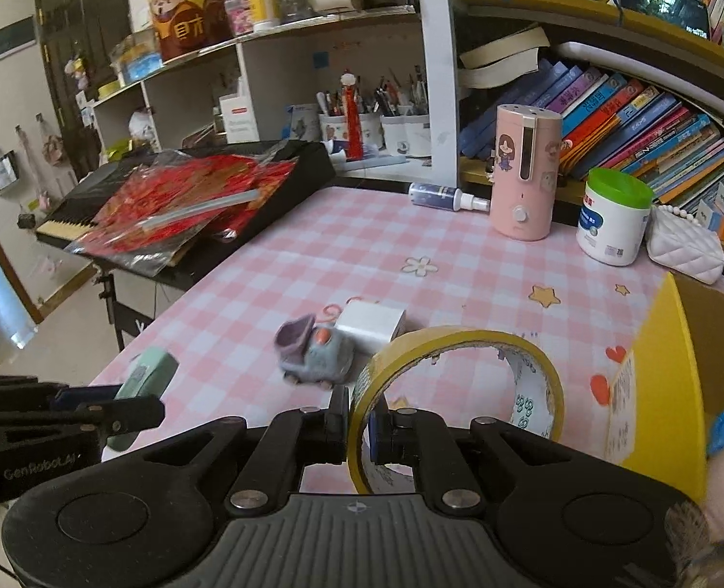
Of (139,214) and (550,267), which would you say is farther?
(139,214)

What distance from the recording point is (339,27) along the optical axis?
2.138 feet

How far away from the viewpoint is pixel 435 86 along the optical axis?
43.7cm

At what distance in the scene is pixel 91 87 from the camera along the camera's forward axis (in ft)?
3.937

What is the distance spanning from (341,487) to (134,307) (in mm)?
1164

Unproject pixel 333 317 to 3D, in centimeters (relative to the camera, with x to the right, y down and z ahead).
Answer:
(-2.8, 2.3, 35.0)

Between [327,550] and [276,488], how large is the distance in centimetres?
1.7

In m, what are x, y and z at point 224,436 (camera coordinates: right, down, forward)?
(-0.032, 0.033, 0.076)

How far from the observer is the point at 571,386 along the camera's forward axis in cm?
25.6

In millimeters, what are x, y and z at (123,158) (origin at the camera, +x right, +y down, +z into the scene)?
(-775, -454, 941)

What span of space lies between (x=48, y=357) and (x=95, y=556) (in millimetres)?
2224

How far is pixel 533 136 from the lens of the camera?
1.129 ft

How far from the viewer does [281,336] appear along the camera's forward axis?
0.926 ft

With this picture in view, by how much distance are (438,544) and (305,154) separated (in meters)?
0.625

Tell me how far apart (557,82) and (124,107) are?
4.307 feet

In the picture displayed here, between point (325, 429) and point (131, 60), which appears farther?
point (131, 60)

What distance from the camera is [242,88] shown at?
694 mm

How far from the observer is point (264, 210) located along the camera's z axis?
50.1cm

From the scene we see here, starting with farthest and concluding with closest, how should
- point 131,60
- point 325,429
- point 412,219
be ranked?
point 131,60, point 412,219, point 325,429

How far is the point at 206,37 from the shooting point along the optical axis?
23.96 inches

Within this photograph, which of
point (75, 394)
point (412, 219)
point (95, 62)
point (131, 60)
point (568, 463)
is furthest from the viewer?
point (95, 62)

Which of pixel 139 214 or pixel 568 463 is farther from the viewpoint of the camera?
pixel 139 214

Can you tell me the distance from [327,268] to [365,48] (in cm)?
61.3
